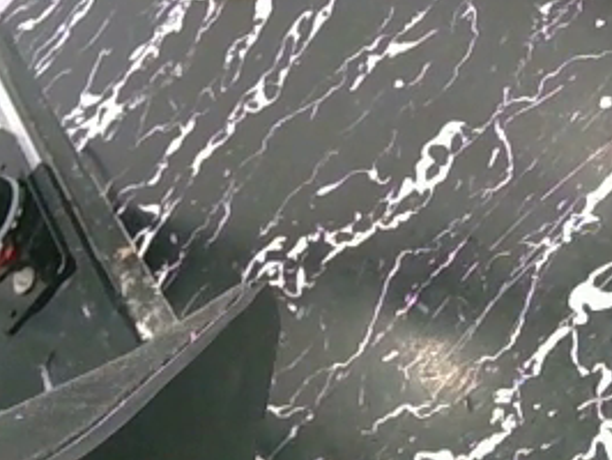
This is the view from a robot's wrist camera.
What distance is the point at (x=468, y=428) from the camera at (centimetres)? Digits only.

41

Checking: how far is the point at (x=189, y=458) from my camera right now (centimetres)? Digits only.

11

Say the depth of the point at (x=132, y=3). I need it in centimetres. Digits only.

76

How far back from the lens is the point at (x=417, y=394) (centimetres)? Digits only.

44

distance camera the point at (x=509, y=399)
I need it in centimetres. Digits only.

40

